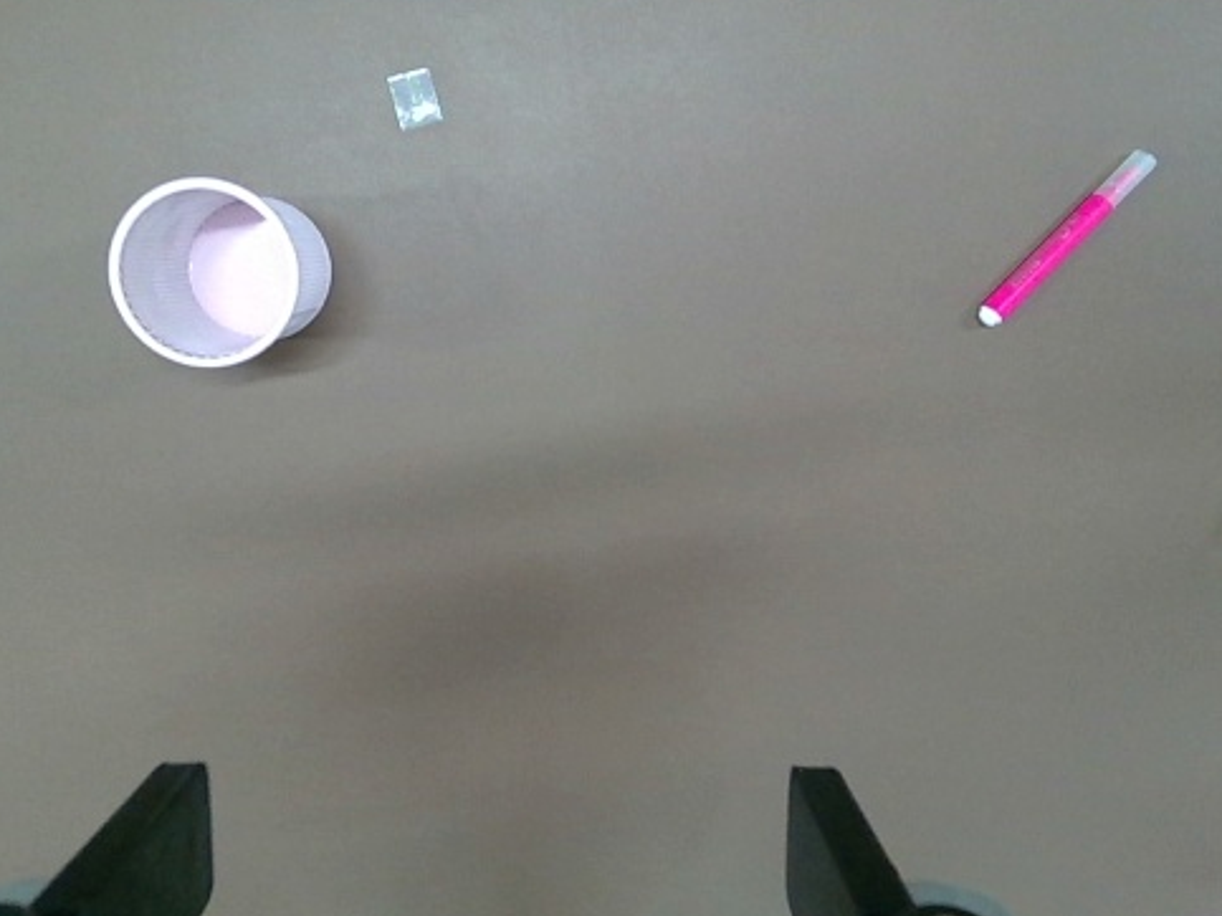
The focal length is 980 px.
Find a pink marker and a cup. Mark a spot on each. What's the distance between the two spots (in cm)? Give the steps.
Pink marker: pixel (1094, 211), depth: about 56.9 cm
Cup: pixel (216, 266), depth: about 55.3 cm
Offset in the image plane: about 50.8 cm
Depth offset = 56.9 - 55.3 = 1.6 cm
Total distance = sqrt(offset in the image plane^2 + depth offset^2) = sqrt(50.8^2 + 1.6^2) = 50.8 cm
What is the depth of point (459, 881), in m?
0.63
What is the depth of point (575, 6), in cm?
54.6
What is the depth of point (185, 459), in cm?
57.7
